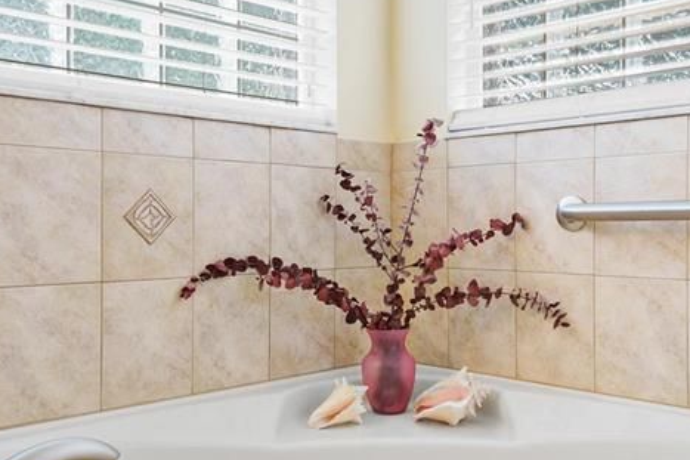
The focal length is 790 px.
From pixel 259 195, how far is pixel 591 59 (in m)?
0.73

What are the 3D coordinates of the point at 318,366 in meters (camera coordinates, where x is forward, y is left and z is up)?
(1.74, 0.06, -0.30)

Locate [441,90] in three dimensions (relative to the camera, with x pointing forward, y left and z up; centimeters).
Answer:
(182, -23, 32)

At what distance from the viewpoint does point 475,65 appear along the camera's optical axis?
69.8 inches

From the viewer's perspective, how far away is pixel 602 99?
153 centimetres

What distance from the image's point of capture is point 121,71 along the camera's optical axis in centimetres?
150

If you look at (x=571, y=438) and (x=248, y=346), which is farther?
(x=248, y=346)

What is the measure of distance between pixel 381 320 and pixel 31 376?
63 cm

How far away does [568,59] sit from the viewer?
1.59 metres

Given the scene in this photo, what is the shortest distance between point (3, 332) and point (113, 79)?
0.49 m

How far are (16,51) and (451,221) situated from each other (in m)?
0.94

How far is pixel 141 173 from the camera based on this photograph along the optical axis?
146cm

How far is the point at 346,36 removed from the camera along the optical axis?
183 centimetres

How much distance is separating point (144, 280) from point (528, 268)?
77 cm

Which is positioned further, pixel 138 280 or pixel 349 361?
pixel 349 361

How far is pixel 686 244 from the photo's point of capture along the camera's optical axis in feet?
4.51

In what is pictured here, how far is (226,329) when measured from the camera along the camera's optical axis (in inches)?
62.2

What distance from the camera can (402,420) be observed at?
1.47m

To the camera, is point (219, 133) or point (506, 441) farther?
point (219, 133)

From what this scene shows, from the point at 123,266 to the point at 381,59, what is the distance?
0.84 metres

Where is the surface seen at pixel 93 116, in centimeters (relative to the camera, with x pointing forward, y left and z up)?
(140, 44, 20)
